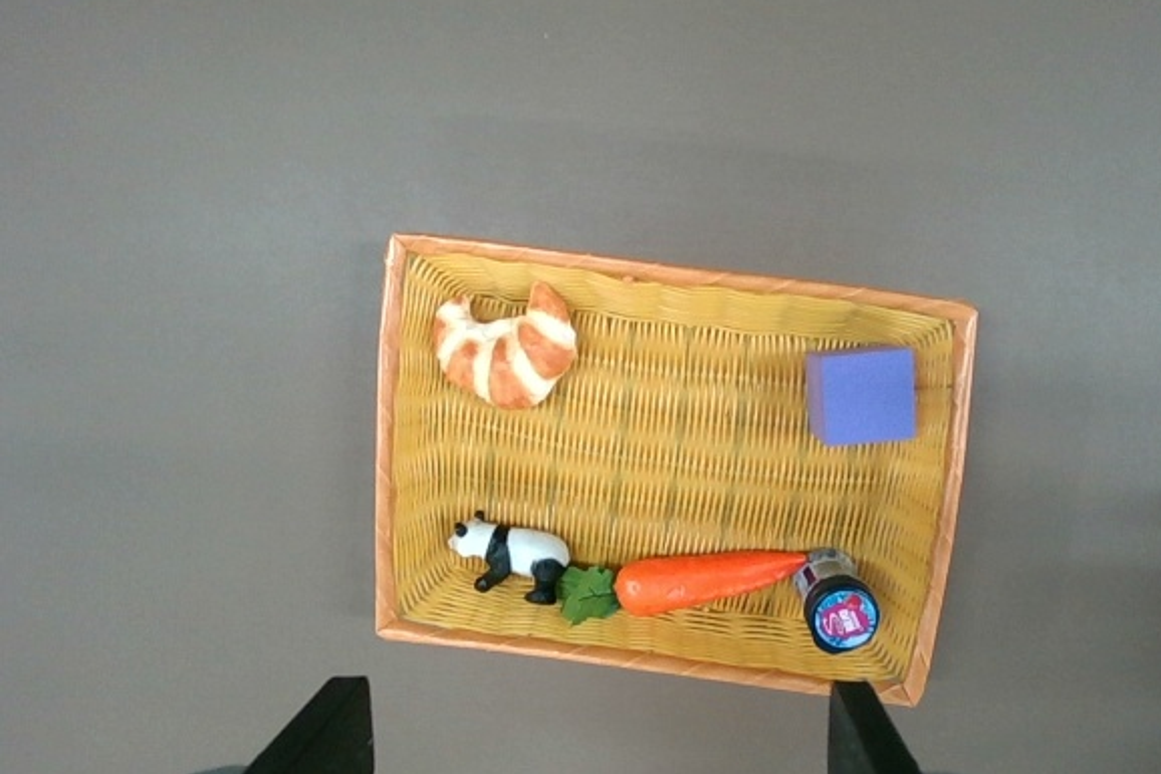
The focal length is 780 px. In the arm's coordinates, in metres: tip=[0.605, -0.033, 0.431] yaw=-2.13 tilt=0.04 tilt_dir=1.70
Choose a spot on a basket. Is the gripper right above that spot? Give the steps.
Basket: at (671, 445)
Where the gripper would land: (654, 450)
Gap right in the image ≈ 0.014 m
Gap up in the image ≈ 0.003 m
Image right, in the arm's axes = (cos(yaw), sin(yaw)) = (cos(-2.13), sin(-2.13)) = (-0.531, -0.848)
Image up, in the arm's axes = (-sin(yaw), cos(yaw)) = (0.848, -0.531)
Move = gap right × image right + gap up × image up = 0.014 × (-0.531, -0.848) + 0.003 × (0.848, -0.531) = (-0.005, -0.013) m
Goal = tip + move = (0.605, -0.033) + (-0.005, -0.013) = (0.600, -0.046) m
Length of the move = √((-0.005)² + (-0.013)²) = 0.014 m
Lined up (within 0.02 m)? 0.014 < 0.02, so yes
